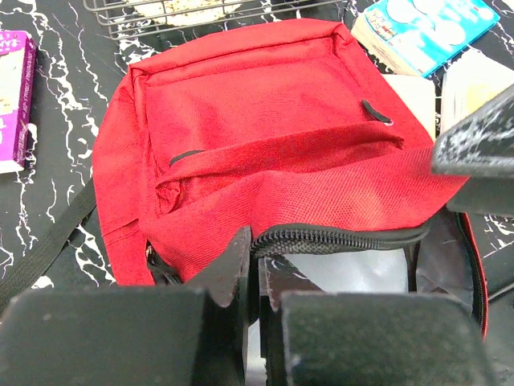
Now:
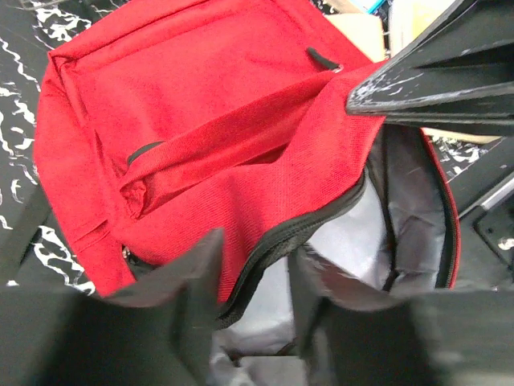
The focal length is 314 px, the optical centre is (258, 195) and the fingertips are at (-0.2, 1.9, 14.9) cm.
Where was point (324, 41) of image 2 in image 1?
[379, 98]
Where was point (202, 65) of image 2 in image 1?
[259, 97]
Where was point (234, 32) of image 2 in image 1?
[295, 75]
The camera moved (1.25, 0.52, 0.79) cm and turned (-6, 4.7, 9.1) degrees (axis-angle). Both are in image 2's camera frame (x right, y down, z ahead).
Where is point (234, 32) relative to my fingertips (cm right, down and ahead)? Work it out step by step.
Same point in image 1: (295, 75)
Lens distortion: small, but the shift is too small to rely on once the turn is undone
Depth by eye ~ 33.3 cm
Right of the camera ~ -2.6 cm
Down from the camera ~ -17.5 cm
From the fingertips = (right, down, depth) - fingertips = (-2.6, -17.5, 33.3) - (-0.2, 1.9, 14.9) = (-2.4, -19.4, 18.4) cm
Would the fingertips close on that exact spot? no
